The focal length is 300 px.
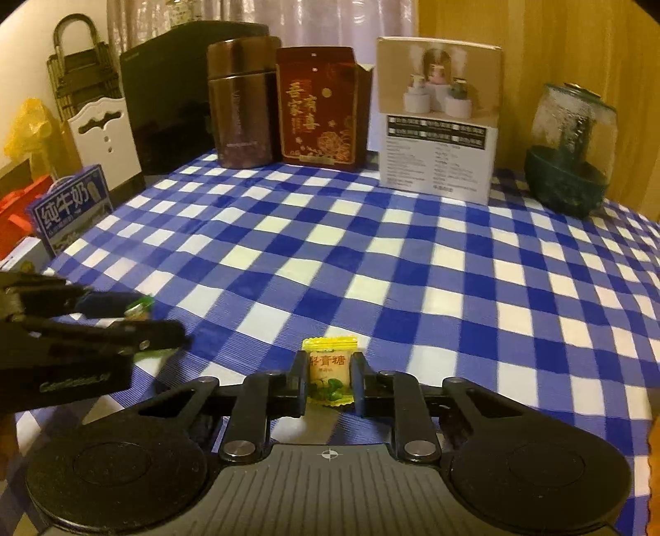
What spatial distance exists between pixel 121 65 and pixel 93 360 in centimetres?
86.3

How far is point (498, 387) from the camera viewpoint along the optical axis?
0.492ft

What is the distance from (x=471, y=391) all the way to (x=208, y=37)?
2.377 feet

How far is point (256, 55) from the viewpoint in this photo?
1.051 ft

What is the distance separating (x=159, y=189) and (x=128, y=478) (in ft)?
1.418

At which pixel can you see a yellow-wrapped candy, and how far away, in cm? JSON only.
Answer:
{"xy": [330, 373], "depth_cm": 13.1}

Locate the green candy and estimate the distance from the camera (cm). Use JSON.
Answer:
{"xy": [138, 307], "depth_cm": 17.9}

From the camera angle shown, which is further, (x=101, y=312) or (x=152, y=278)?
(x=152, y=278)

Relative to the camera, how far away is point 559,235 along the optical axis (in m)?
0.266

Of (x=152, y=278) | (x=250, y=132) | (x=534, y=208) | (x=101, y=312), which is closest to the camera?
(x=101, y=312)

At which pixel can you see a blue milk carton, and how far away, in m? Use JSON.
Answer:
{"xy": [70, 208], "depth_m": 0.540}

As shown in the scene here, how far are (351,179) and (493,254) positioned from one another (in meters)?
0.200

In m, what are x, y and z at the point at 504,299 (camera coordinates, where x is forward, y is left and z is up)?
(0.201, -0.130, -0.011)

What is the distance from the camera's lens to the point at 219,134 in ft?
1.279

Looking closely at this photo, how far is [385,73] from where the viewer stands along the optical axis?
0.873 feet

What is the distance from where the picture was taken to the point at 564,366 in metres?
0.152

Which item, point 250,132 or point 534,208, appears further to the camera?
point 250,132

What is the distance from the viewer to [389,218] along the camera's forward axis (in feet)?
0.958

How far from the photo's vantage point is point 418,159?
1.036 feet

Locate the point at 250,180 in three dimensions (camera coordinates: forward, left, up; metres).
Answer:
(0.375, 0.102, 0.135)
